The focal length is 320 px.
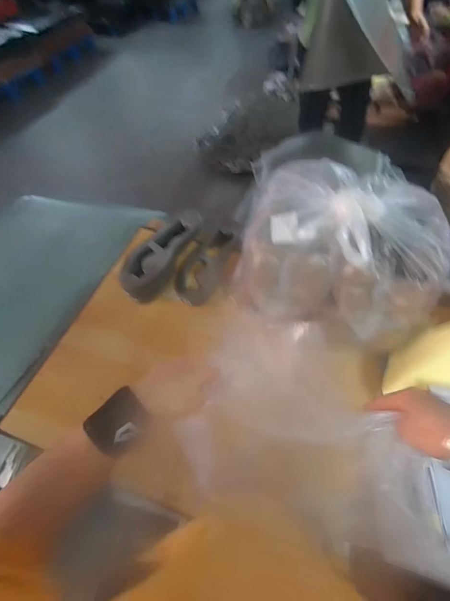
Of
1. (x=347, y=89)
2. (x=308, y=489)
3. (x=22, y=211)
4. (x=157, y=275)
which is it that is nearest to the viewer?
(x=308, y=489)

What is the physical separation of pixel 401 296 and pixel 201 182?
1975 mm

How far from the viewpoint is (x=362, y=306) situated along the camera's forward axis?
1.907 ft

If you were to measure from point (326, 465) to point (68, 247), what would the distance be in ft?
4.28

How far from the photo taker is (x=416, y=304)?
57.6 centimetres

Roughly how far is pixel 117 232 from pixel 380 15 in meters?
1.45

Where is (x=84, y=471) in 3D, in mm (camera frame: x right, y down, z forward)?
(-145, 174, 340)

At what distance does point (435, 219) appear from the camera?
0.61 meters

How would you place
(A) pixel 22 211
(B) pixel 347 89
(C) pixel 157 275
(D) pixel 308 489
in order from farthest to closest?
1. (B) pixel 347 89
2. (A) pixel 22 211
3. (C) pixel 157 275
4. (D) pixel 308 489

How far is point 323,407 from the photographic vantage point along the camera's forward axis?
22.65 inches

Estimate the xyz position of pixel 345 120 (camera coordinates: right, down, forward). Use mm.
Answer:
(773, -1162, 1977)

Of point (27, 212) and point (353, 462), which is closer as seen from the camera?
point (353, 462)

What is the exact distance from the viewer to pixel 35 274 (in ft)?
4.23

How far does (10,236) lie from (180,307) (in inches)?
36.71

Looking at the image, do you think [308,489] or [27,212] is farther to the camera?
[27,212]

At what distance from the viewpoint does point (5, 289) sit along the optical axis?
3.988 feet

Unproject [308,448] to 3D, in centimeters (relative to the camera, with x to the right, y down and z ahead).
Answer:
(14.3, 24.9, 56.0)

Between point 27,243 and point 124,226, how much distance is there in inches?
16.33

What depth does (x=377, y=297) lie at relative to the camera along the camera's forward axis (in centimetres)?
57.3

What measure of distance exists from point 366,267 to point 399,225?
121 mm

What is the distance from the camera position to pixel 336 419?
0.57m

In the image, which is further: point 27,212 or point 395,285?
point 27,212

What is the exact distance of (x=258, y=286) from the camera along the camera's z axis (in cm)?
63.6
